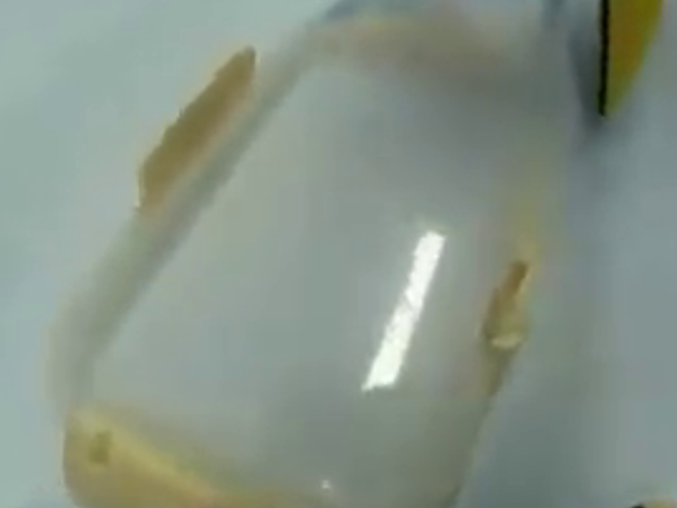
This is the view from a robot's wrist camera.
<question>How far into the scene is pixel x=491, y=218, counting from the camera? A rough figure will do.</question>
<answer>Looks like 16 centimeters.</answer>
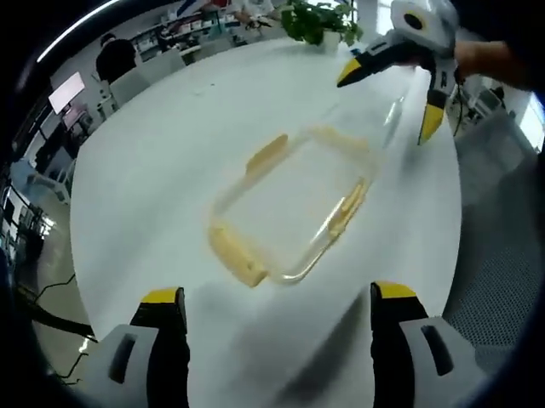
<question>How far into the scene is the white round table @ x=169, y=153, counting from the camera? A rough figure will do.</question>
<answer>Looks like 24 centimeters.</answer>
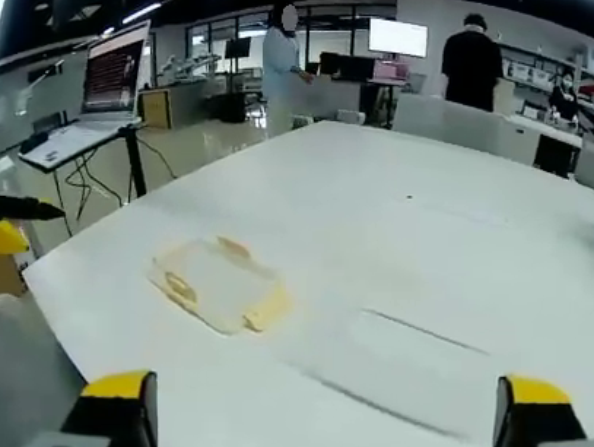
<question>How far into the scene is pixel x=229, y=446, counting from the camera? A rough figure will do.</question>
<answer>Looks like 20 centimeters.</answer>
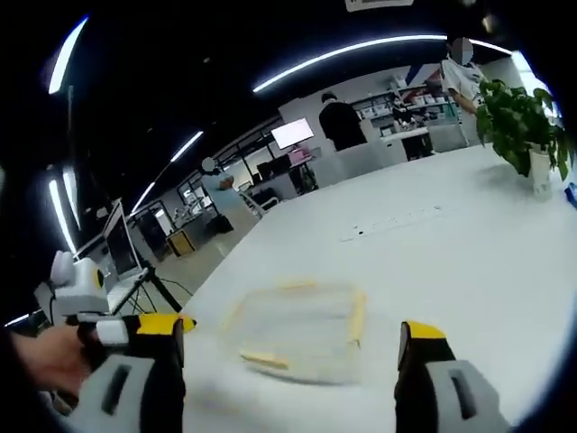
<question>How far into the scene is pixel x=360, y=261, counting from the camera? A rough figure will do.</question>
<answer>Looks like 34 centimeters.</answer>
